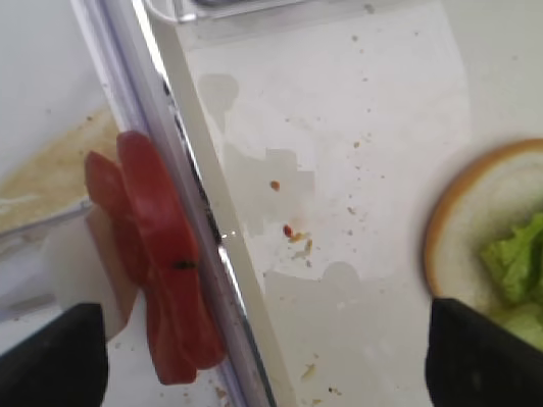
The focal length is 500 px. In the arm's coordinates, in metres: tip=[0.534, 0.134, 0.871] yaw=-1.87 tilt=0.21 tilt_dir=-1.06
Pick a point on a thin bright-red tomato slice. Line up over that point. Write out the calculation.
Thin bright-red tomato slice: at (168, 240)
Spot straight below the gripper: (232, 241)
Gap right in the image: about -0.024 m
Gap up in the image: about 0.014 m
Image right, in the arm's axes = (cos(yaw), sin(yaw)) = (cos(-1.87), sin(-1.87)) = (-0.295, -0.956)
Image up, in the arm's axes = (-sin(yaw), cos(yaw)) = (0.956, -0.295)
Move = gap right * image right + gap up * image up = -0.024 * (-0.295, -0.956) + 0.014 * (0.956, -0.295) = (0.020, 0.019) m
Goal = tip + move = (0.534, 0.134) + (0.020, 0.019) = (0.554, 0.153) m
Distance to move = sqrt(0.020^2 + 0.019^2) = 0.028 m
Lined up to begin with (within 0.02 m)? 0.028 >= 0.02, so no
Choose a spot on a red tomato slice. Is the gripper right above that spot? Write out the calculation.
Red tomato slice: at (103, 175)
Spot straight below the gripper: (232, 241)
Gap right in the image: about -0.045 m
Gap up in the image: about 0.032 m
Image right, in the arm's axes = (cos(yaw), sin(yaw)) = (cos(-1.87), sin(-1.87)) = (-0.295, -0.956)
Image up, in the arm's axes = (-sin(yaw), cos(yaw)) = (0.956, -0.295)
Move = gap right * image right + gap up * image up = -0.045 * (-0.295, -0.956) + 0.032 * (0.956, -0.295) = (0.044, 0.034) m
Goal = tip + move = (0.534, 0.134) + (0.044, 0.034) = (0.578, 0.168) m
Distance to move = sqrt(0.044^2 + 0.034^2) = 0.056 m
Lined up (within 0.02 m)? 0.056 >= 0.02, so no
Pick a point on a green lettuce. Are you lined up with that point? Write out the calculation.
Green lettuce: at (539, 267)
Spot straight below the gripper: (232, 241)
Gap right in the image: about 0.117 m
Gap up in the image: about -0.007 m
Image right, in the arm's axes = (cos(yaw), sin(yaw)) = (cos(-1.87), sin(-1.87)) = (-0.295, -0.956)
Image up, in the arm's axes = (-sin(yaw), cos(yaw)) = (0.956, -0.295)
Move = gap right * image right + gap up * image up = 0.117 * (-0.295, -0.956) + (-0.007) * (0.956, -0.295) = (-0.041, -0.110) m
Goal = tip + move = (0.534, 0.134) + (-0.041, -0.110) = (0.493, 0.024) m
Distance to move = sqrt((-0.041)^2 + (-0.110)^2) = 0.117 m
Lined up (within 0.02 m)? 0.117 >= 0.02, so no
